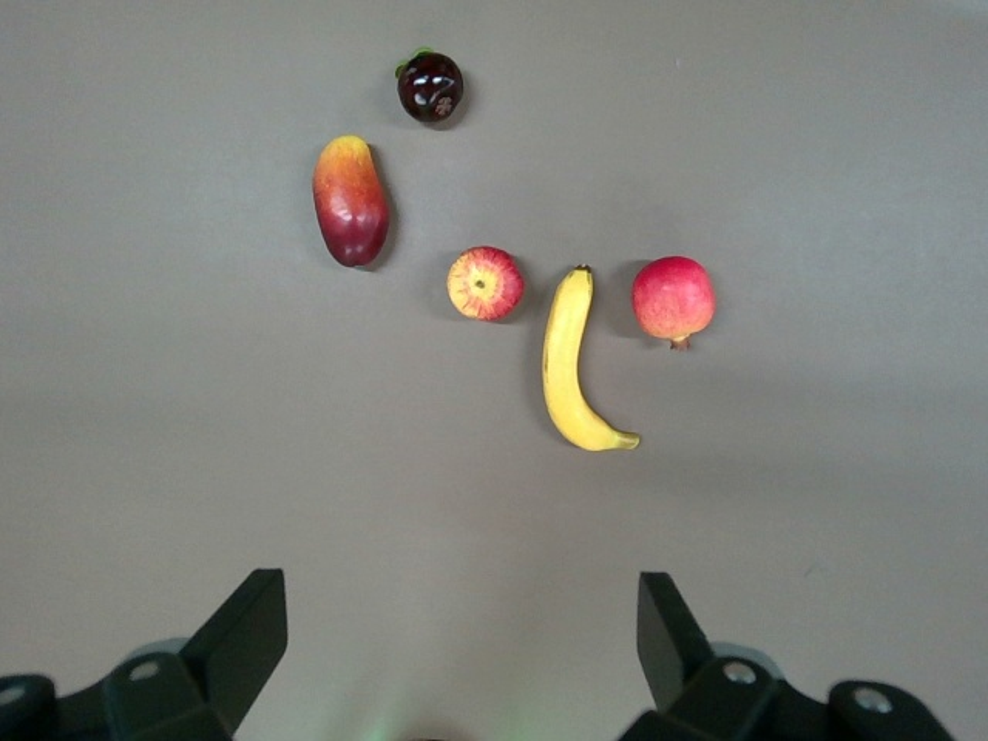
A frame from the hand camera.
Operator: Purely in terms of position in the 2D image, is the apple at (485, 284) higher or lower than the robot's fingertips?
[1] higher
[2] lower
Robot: 1
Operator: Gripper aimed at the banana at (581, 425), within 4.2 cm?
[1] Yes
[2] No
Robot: 2
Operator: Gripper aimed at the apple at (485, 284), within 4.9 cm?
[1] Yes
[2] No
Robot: 2
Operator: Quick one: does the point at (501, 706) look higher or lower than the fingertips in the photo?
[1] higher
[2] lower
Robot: 2
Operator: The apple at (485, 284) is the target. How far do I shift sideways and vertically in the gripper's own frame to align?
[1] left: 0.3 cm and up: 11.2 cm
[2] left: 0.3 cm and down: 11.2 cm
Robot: 1
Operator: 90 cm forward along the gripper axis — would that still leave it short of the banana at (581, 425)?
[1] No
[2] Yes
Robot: 1
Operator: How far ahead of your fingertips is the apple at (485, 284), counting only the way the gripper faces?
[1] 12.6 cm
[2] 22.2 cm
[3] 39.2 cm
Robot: 3
